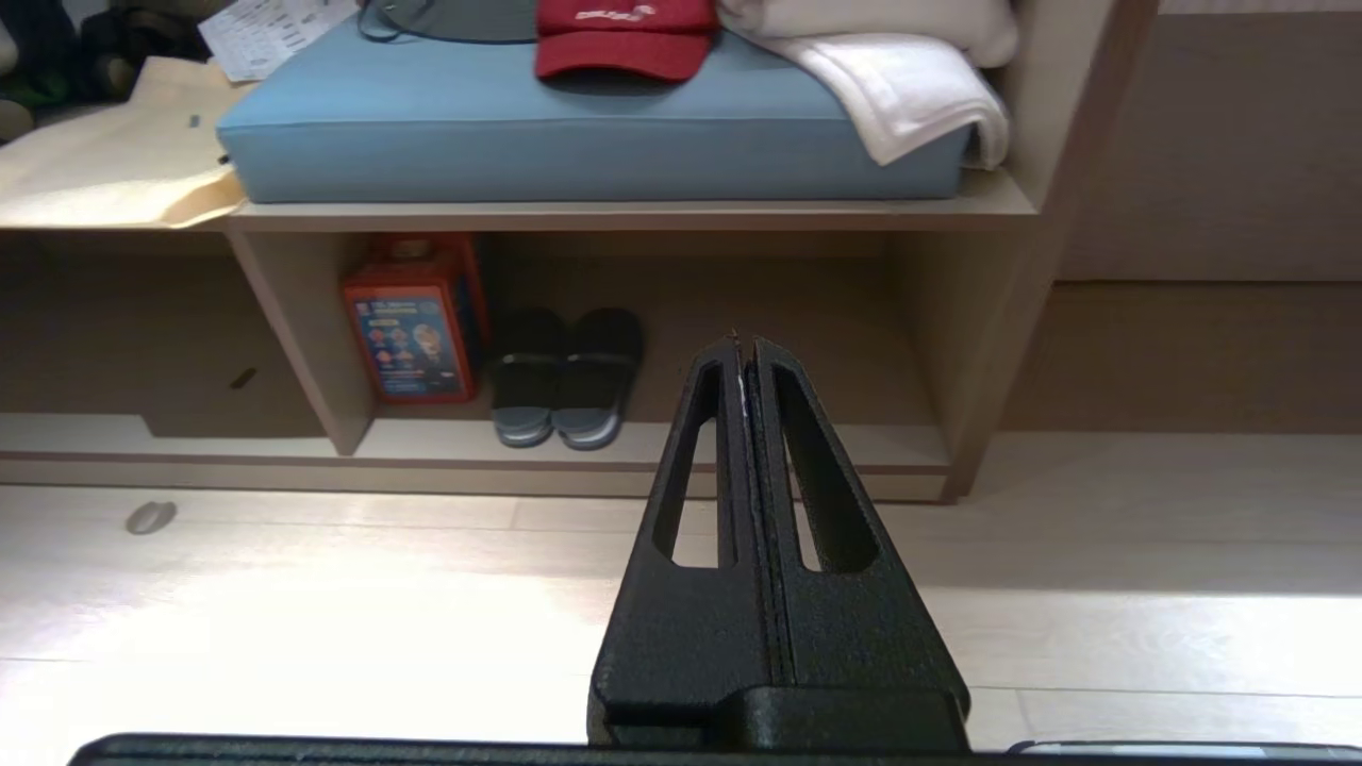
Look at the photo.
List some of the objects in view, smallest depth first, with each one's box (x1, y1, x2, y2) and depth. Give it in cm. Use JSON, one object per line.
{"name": "white blanket", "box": [749, 34, 1010, 170], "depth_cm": 60.6}
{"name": "blue cushion", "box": [218, 23, 969, 203], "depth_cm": 63.8}
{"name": "red box", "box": [343, 234, 491, 403], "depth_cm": 87.5}
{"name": "black slide sandal", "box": [552, 309, 645, 450], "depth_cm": 98.8}
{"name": "black slide sandal", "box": [491, 309, 567, 448], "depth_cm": 100.9}

